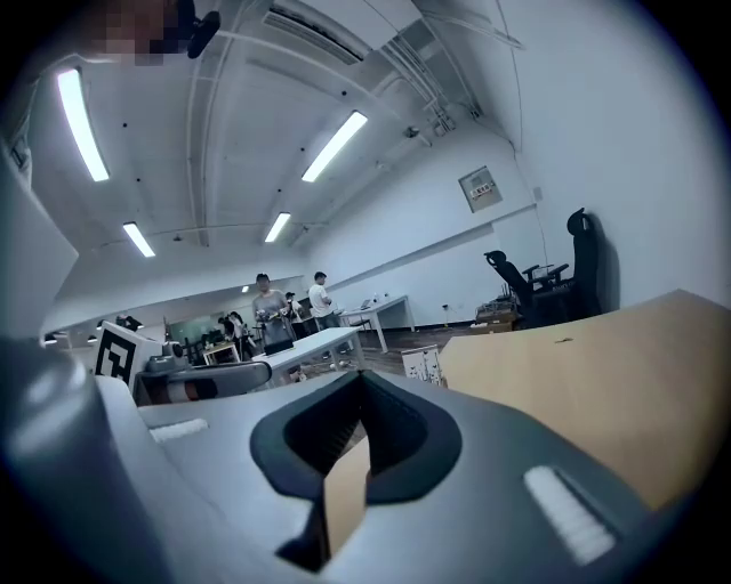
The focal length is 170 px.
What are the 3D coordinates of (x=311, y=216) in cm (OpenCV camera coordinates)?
(-123.1, -171.3, 398.9)

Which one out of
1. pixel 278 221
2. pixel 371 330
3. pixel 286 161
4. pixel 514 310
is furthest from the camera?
pixel 371 330

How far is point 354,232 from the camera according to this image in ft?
12.13

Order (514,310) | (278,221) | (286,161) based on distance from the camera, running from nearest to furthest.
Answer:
(514,310) < (286,161) < (278,221)

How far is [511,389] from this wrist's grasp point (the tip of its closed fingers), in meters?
0.46

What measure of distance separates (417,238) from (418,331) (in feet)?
5.47

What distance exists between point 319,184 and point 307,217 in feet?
3.88

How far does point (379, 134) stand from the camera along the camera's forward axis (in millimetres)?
2074

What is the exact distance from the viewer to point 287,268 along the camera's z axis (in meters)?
4.86

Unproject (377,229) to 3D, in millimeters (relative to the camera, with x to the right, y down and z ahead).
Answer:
(310, -1097, 3278)

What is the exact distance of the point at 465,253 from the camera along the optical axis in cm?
235.0

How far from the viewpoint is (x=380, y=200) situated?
3.05 metres

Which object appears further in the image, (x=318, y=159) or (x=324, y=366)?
(x=324, y=366)

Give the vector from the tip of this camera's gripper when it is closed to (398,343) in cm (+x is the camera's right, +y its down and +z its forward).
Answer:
(61.1, 91.1, 264.8)

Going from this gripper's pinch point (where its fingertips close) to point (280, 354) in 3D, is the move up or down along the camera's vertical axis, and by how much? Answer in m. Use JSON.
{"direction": "down", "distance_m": 0.470}

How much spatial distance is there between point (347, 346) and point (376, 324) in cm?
89.9

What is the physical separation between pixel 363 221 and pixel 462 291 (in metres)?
2.29

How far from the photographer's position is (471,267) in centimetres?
233.3

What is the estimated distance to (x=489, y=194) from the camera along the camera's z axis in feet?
6.11

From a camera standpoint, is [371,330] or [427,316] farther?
[371,330]

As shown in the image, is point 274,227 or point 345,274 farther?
point 345,274

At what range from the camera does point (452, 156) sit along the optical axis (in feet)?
6.64

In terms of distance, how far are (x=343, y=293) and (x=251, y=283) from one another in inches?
98.01

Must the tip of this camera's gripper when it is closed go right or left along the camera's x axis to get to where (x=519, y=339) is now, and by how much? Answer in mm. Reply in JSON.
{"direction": "right", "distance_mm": 572}

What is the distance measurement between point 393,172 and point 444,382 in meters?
3.29

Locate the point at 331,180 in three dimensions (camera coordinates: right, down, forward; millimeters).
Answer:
(-559, -1983, 2948)

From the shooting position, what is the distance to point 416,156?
7.836ft
